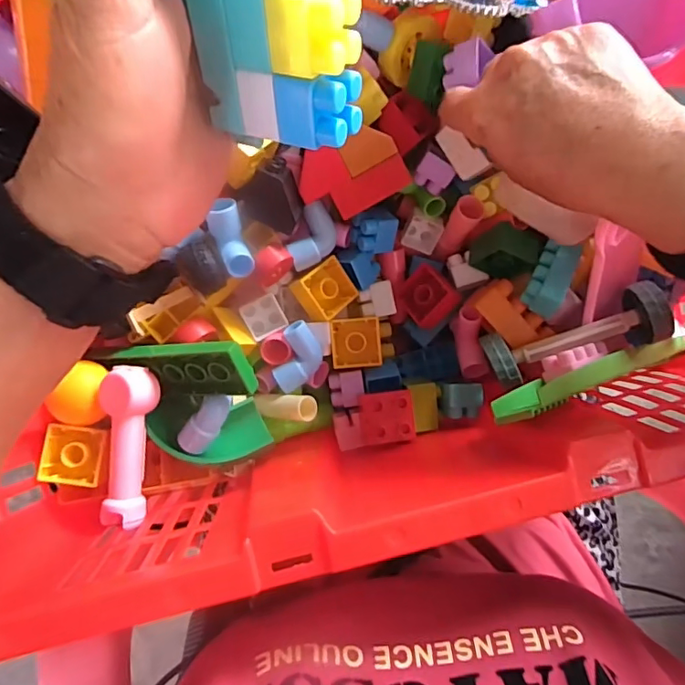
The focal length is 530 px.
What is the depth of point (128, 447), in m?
0.284
